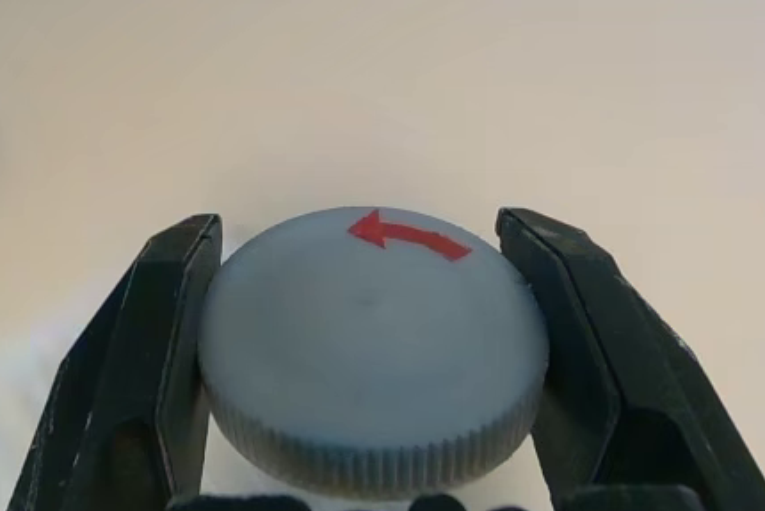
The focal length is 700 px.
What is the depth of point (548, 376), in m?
0.101
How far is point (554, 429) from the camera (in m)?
0.099
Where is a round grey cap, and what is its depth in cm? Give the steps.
Location: (374, 346)
Edge pixels: (203, 316), (539, 391)
Span in the image = sqrt((539 - 203)**2 + (391 - 316)**2) = 344 px
Real span ~ 4.8 cm
Distance = focal length * real span / span in the image = 700 * 4.8 / 344 = 9.8 cm
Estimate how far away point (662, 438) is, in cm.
7.9
